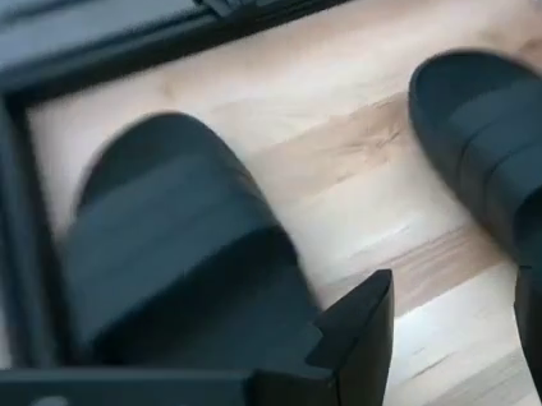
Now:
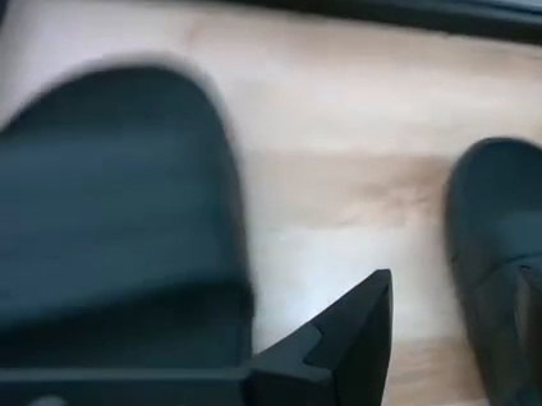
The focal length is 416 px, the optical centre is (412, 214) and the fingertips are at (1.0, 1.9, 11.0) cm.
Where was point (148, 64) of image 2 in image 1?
[150, 118]
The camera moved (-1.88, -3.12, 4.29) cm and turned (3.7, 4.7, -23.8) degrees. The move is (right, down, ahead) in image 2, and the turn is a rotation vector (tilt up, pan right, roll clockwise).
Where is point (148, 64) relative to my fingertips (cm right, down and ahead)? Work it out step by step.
Same point in image 1: (150, 118)
Lens distortion: small
With the camera's turn undone = (150, 118) rotated by (-3.7, -4.7, 23.8) degrees = (166, 34)
Disparity in y = 34 - 64 = -30 px
Pixels from centre = 34 - 214 = -180 px
Depth = (focal length * move down - pixels from centre * move ahead) / disparity = (416 * (-3.12) - (-180) * 4.29) / (-30) = (-1297.92 - (-772.2)) / (-30) = -525.72 / (-30) = 17.5 cm
Right of the camera ≈ -11.2 cm
Down from the camera ≈ -6.5 cm
Offset = (right, down, depth) - fingertips = (-11.2, -6.5, 17.5) - (1.0, 1.9, 11.0) = (-12.2, -8.4, 6.5) cm
Between the fingers? no
